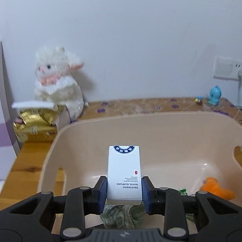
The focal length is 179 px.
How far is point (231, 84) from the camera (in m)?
0.652
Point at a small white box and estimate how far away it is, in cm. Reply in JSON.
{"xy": [124, 173], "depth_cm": 15.4}
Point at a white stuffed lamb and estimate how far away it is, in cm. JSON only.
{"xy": [57, 82], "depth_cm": 46.0}
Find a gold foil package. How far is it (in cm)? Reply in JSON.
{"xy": [36, 127], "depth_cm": 41.8}
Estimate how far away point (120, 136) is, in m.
0.303
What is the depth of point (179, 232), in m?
0.060
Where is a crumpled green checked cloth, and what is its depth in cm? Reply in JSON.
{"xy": [122, 217], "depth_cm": 22.8}
